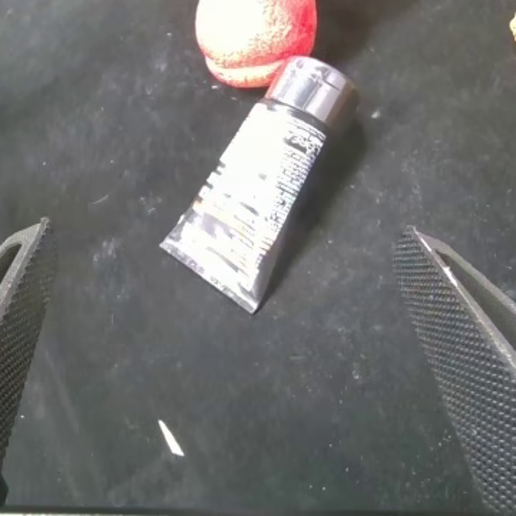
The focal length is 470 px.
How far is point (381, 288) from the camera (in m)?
0.224
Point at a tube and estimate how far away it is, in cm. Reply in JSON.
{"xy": [258, 201], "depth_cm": 24.5}
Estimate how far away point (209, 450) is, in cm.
23.2
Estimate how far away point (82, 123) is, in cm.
37.7
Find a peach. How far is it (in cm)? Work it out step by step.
Pixel: (257, 33)
Edge pixels: (198, 44), (314, 44)
Size in pixels = 314 - 198 = 116 px
Physical size: about 6.8 cm
Distance = focal length * physical size / size in pixels = 470 * 6.8 / 116 = 27.6 cm
